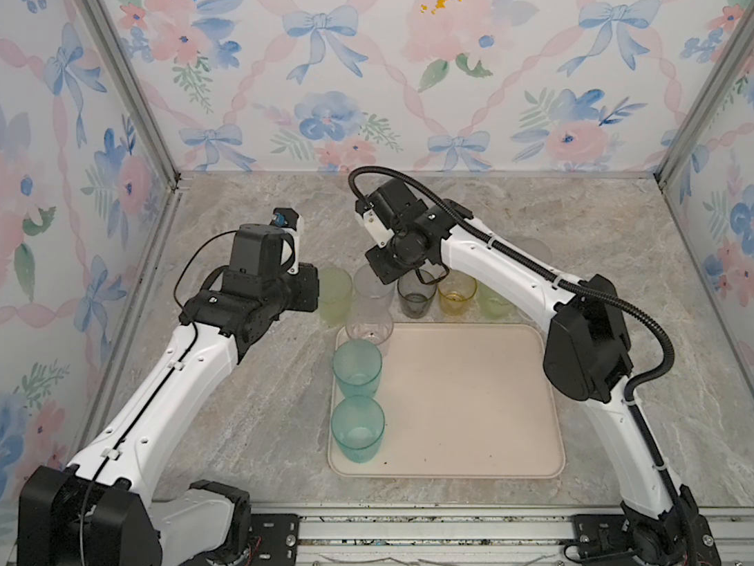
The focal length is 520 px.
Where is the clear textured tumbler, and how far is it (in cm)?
(373, 322), 95.6 cm
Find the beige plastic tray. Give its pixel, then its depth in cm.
(478, 403), 89.0 cm
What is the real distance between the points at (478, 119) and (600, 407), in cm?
73.1
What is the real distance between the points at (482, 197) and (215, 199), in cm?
62.4
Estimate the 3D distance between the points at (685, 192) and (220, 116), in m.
1.096
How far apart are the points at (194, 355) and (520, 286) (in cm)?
37.0
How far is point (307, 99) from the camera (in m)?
1.127
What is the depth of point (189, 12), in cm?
97.0
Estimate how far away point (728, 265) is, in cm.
106.2
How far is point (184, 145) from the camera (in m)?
1.218
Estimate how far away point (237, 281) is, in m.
0.626
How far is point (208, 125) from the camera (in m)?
1.176
